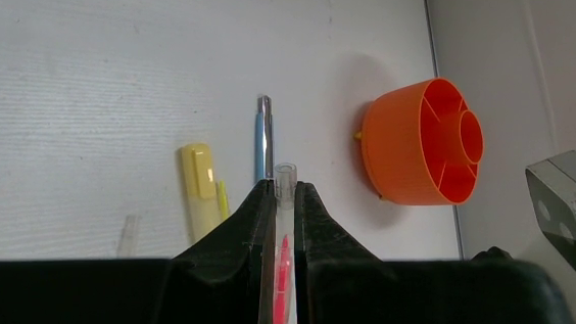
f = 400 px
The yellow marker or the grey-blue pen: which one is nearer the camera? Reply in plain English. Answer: Between the yellow marker and the grey-blue pen, the one that comes first in depth is the yellow marker.
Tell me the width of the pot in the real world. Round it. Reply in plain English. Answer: The pot is roughly 6 in across.
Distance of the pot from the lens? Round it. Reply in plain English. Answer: The pot sits 17 in from the camera.
